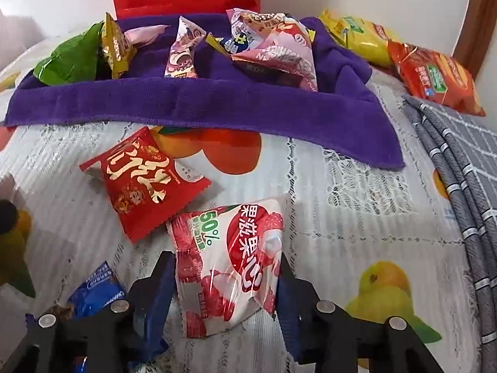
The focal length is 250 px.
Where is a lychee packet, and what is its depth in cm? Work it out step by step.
Pixel: (238, 260)
Endpoints: (225, 206), (241, 322)
Size in the image = sqrt((241 - 225)^2 + (322 - 206)^2) = 117 px
Actual size ≈ 5.6 cm
Distance = focal length * actual size / size in the image = 250 * 5.6 / 117 = 12.0 cm
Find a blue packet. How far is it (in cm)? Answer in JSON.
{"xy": [98, 293], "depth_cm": 10.0}
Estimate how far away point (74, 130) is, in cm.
18.3
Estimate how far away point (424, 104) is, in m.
0.183
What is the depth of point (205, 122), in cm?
17.6
